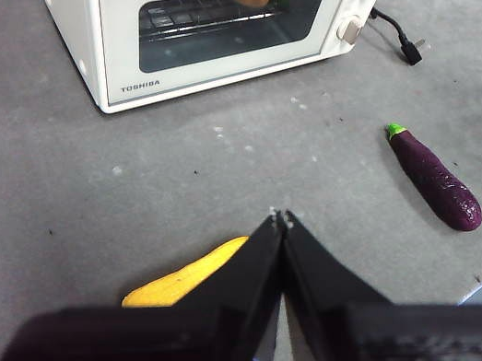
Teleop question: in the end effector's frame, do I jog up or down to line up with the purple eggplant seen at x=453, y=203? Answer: Shift down.
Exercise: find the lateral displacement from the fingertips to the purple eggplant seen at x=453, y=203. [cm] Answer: Estimate: 19.7 cm to the right.
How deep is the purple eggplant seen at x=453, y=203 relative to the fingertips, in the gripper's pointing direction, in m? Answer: I'd say 0.321 m.
